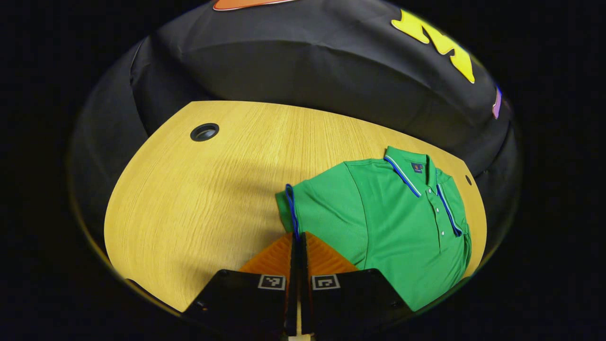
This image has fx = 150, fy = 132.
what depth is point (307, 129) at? 25.5 centimeters
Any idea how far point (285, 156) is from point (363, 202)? 12.3 centimeters
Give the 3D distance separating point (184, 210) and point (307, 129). 23.1 centimeters
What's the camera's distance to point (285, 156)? 20.2 centimeters
